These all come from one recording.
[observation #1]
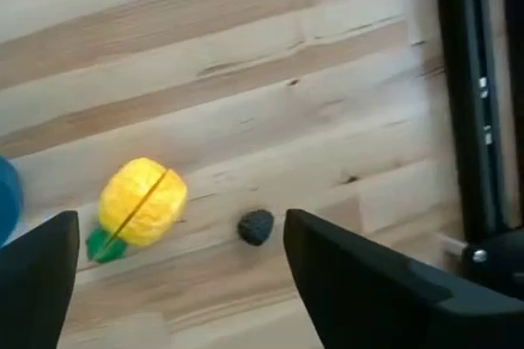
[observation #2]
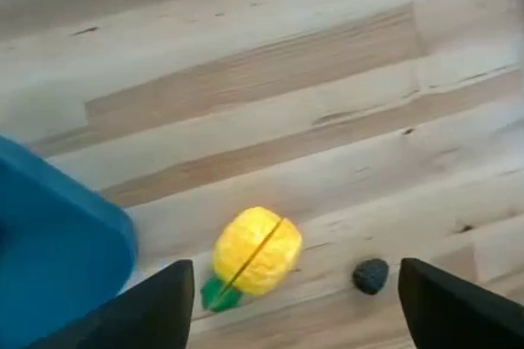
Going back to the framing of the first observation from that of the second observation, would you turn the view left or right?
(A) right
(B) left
(A)
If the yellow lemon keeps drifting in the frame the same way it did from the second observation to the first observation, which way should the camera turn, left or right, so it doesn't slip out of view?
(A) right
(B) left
(B)
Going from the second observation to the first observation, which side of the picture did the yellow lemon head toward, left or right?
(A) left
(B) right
(A)
